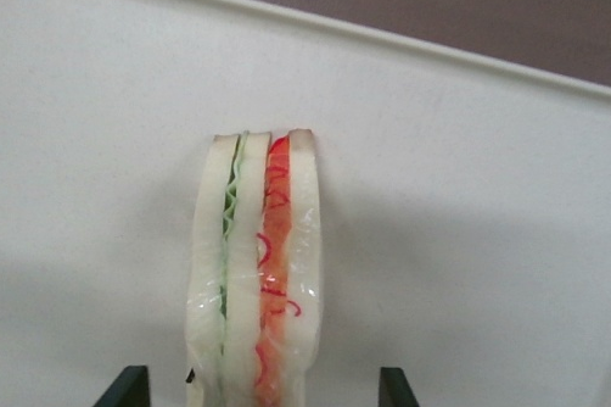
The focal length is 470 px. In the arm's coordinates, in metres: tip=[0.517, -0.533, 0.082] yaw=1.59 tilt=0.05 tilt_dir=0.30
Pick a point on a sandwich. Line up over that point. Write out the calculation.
Sandwich: at (257, 321)
Where the gripper would land: (267, 380)
Error right in the image ~ -0.003 m
Error up in the image ~ 0.022 m
Image right, in the arm's axes = (cos(yaw), sin(yaw)) = (cos(1.59), sin(1.59)) = (-0.019, 1.000)
Image up, in the arm's axes = (-sin(yaw), cos(yaw)) = (-1.000, -0.019)
Move = error right * image right + error up * image up = -0.003 * (-0.019, 1.000) + 0.022 * (-1.000, -0.019) = (-0.022, -0.003) m
Goal = tip + move = (0.517, -0.533) + (-0.022, -0.003) = (0.495, -0.536) m
Distance to move = sqrt((-0.022)**2 + (-0.003)**2) = 0.022 m
Already lined up (within 0.02 m)? 0.022 >= 0.02, so no
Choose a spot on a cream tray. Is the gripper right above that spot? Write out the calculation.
Cream tray: at (57, 173)
Where the gripper would land: (267, 380)
Error right in the image ~ -0.102 m
Error up in the image ~ 0.066 m
Image right, in the arm's axes = (cos(yaw), sin(yaw)) = (cos(1.59), sin(1.59)) = (-0.019, 1.000)
Image up, in the arm's axes = (-sin(yaw), cos(yaw)) = (-1.000, -0.019)
Move = error right * image right + error up * image up = -0.102 * (-0.019, 1.000) + 0.066 * (-1.000, -0.019) = (-0.064, -0.103) m
Goal = tip + move = (0.517, -0.533) + (-0.064, -0.103) = (0.453, -0.636) m
Distance to move = sqrt((-0.064)**2 + (-0.103)**2) = 0.121 m
Lined up (within 0.02 m)? 0.121 >= 0.02, so no
